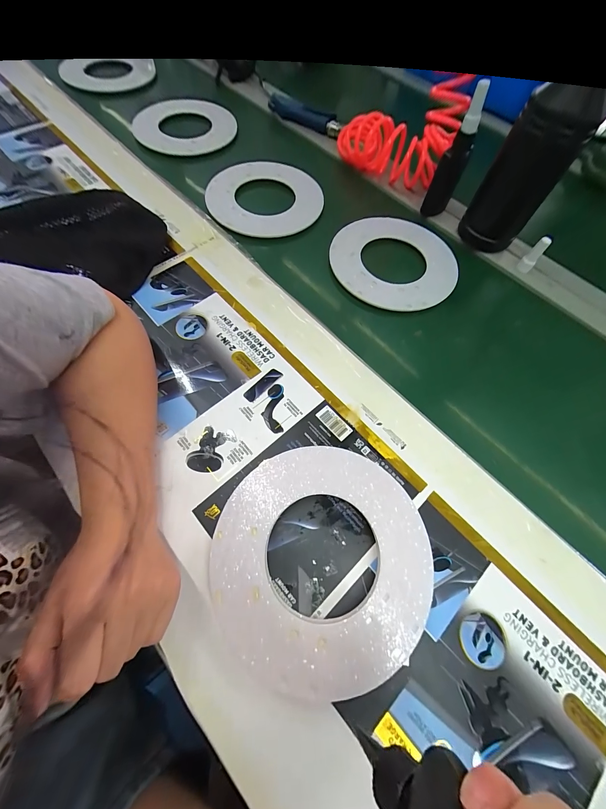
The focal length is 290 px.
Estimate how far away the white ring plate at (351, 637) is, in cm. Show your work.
Edge pixels: (321, 446), (321, 703)
Physical size ≈ 23.6 cm
Size in pixels = 703 - 446 = 257 px
Distance = focal length × physical size / size in pixels = 290 × 23.6 / 257 = 26.6 cm
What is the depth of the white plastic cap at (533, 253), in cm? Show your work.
Edge pixels: (548, 236), (520, 272)
Physical size ≈ 6.9 cm
Size in pixels = √((548 - 520)² + (272 - 236)²) = 46 px
Distance = focal length × physical size / size in pixels = 290 × 6.9 / 46 = 43.5 cm
